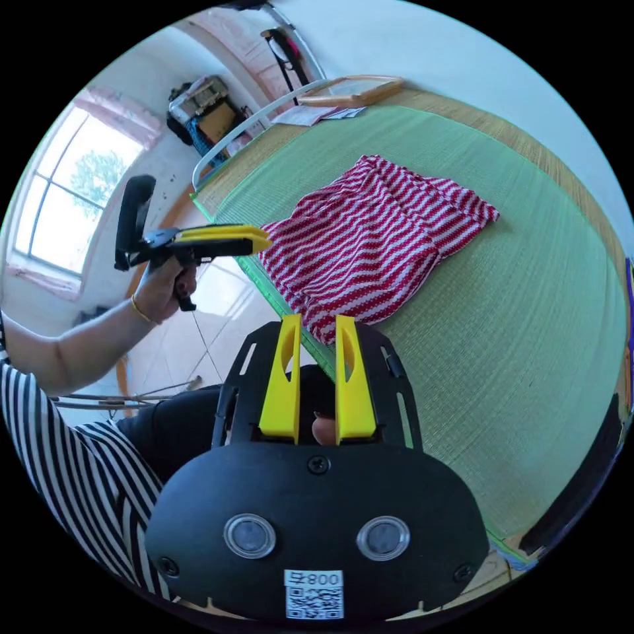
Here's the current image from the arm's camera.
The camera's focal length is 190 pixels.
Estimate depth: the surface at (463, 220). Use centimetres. Approx. 30.1 cm
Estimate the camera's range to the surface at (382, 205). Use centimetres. Approx. 35.3 cm
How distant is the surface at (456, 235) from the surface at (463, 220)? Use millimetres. Approx. 50 mm
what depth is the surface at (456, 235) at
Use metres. Approx. 0.306 m
